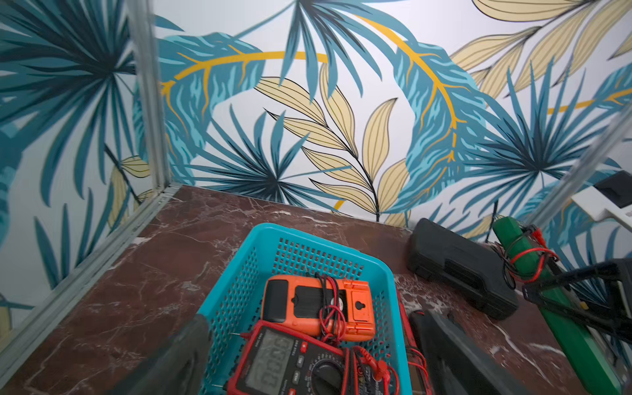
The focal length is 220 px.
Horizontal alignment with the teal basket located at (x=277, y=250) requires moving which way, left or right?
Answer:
left
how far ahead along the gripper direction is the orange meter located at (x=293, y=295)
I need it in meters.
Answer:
0.170
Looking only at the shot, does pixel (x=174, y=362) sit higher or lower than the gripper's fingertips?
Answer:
lower
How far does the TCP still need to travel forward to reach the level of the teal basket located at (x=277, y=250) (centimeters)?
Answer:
27.3
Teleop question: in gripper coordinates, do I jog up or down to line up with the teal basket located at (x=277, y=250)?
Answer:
down
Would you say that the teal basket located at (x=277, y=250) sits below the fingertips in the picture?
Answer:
no
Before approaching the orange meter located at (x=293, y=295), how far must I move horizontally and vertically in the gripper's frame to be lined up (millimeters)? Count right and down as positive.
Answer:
[-33, 184]
